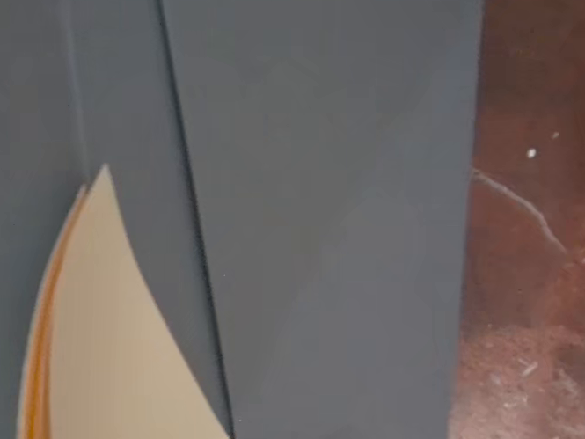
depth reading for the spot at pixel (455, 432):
21.6 centimetres
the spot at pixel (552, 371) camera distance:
20.1 centimetres
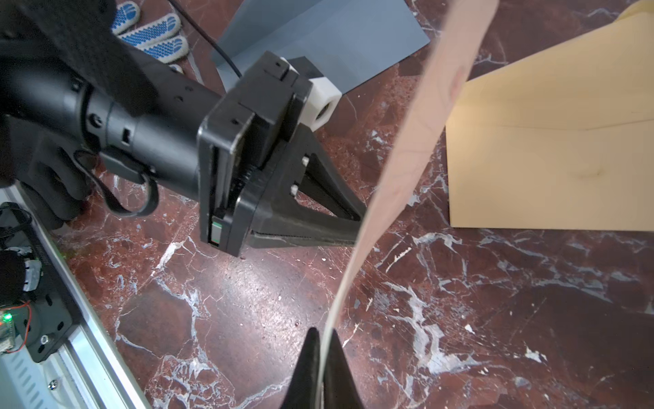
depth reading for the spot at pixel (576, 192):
19.9 centimetres
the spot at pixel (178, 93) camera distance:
11.2 centimetres
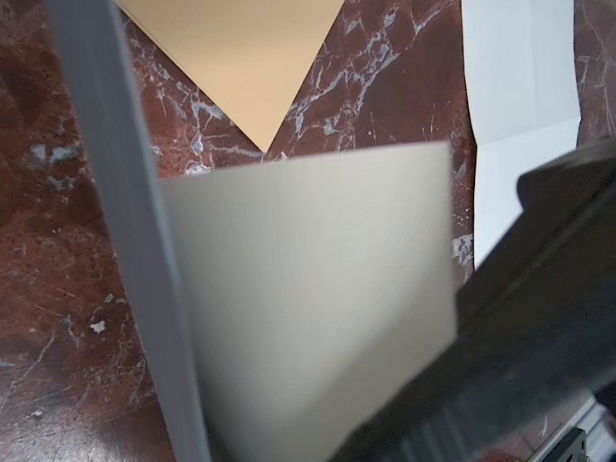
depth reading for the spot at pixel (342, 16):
27.3 centimetres
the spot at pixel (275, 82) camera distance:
23.7 centimetres
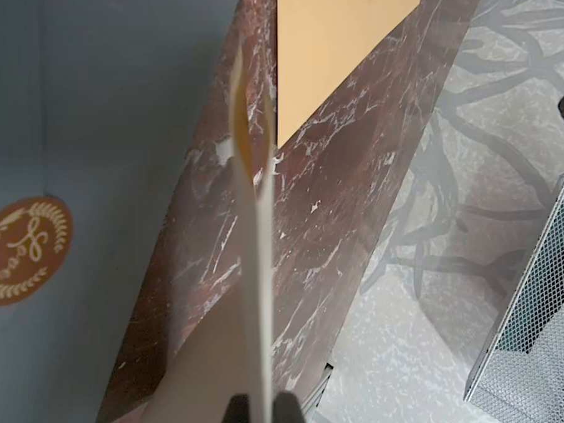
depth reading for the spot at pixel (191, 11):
13.0 centimetres
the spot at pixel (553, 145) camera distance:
69.8 centimetres
